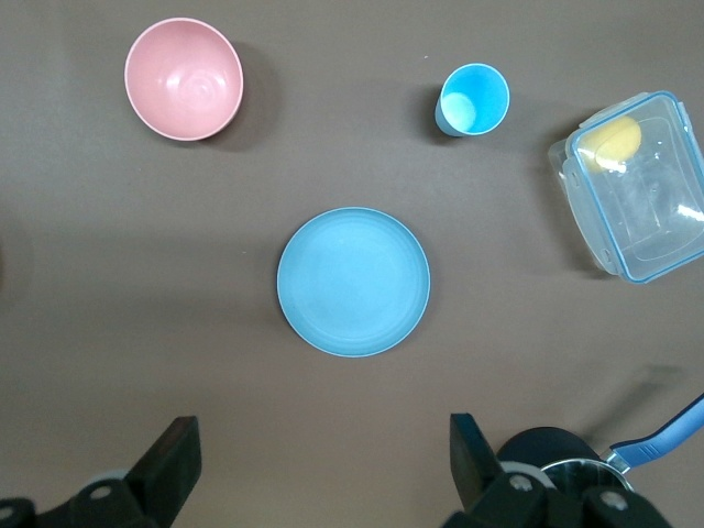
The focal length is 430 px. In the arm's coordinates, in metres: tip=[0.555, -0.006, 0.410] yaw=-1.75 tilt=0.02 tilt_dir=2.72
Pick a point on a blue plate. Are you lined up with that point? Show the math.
Blue plate: pixel (353, 266)
Spot straight below the gripper: (345, 268)
Error right in the image ~ 0.012 m
Error up in the image ~ 0.002 m
Image right, in the arm's axes = (cos(yaw), sin(yaw)) = (cos(-1.75), sin(-1.75)) = (-0.178, -0.984)
Image up, in the arm's axes = (-sin(yaw), cos(yaw)) = (0.984, -0.178)
Move = error right * image right + error up * image up = 0.012 * (-0.178, -0.984) + 0.002 * (0.984, -0.178) = (0.000, -0.012) m
Goal = tip + move = (0.555, -0.006) + (0.000, -0.012) = (0.555, -0.018) m
Length of the move = sqrt(0.000**2 + (-0.012)**2) = 0.012 m
Lined up (within 0.02 m)? 0.012 < 0.02, so yes
